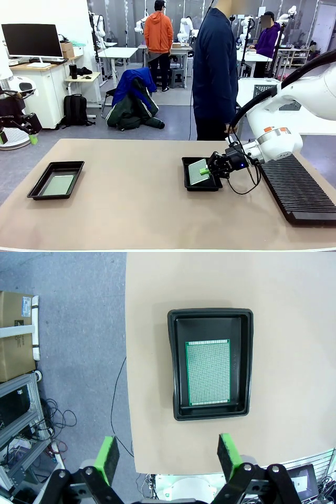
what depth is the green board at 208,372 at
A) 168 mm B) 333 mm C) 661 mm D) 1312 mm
B) 333 mm
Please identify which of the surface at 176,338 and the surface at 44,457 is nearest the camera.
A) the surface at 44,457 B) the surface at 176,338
B) the surface at 176,338
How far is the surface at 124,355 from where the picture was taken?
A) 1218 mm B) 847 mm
A) 1218 mm
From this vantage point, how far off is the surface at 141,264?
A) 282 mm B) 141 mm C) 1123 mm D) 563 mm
A) 282 mm
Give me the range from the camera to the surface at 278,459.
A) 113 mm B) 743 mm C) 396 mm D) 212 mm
C) 396 mm
